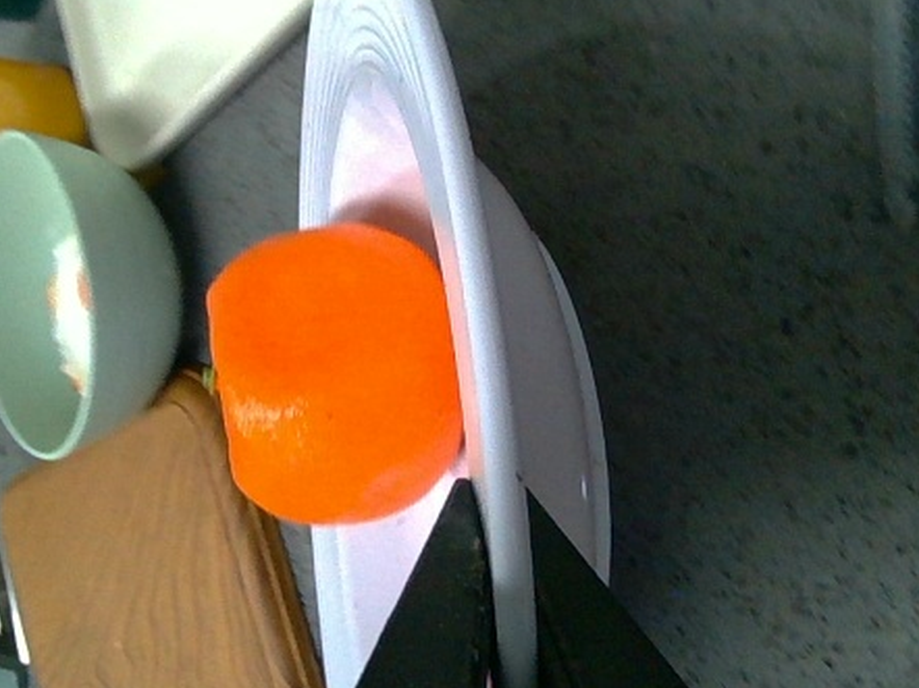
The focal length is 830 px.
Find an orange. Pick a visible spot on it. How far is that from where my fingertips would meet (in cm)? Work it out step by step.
Where the fingertips would meet: pixel (463, 503), depth ≈ 10.0 cm
Orange: pixel (329, 333), depth ≈ 15.2 cm
Forward = object depth - fingertip depth = 15.2 - 10.0 = 5.2 cm
Right of the fingertips ≈ -2.0 cm
Down from the fingertips ≈ -2.0 cm
Straight-line distance = √(forward² + right² + down²) = √(5.2² + (-2.0)² + (-2.0)²) = 5.9 cm
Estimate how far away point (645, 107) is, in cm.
18.5
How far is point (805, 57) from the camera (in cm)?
16.0
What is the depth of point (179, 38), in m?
0.32
